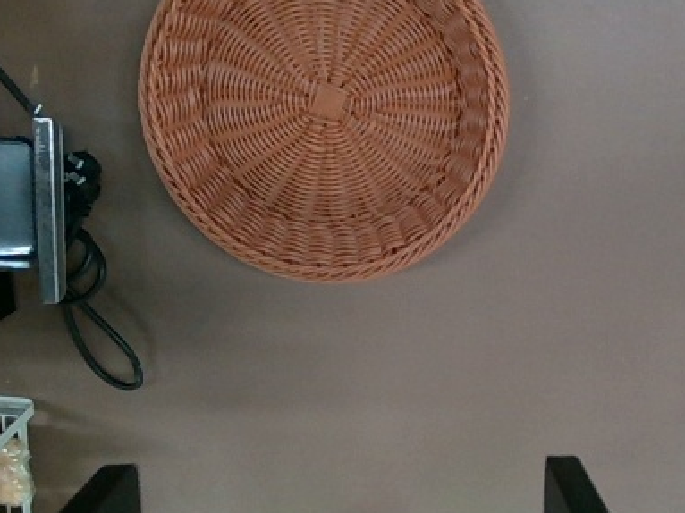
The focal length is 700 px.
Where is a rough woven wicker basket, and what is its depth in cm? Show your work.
Position in the image: (324, 95)
Edges: (140, 96), (507, 96)
Size in the image = 507 - 140 = 367 px
Real size ≈ 28.9 cm
Depth = focal length × real size / size in the image = 700 × 28.9 / 367 = 55.1 cm
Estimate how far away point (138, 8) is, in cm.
57.9
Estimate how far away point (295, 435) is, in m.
0.699
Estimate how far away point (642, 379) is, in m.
0.691
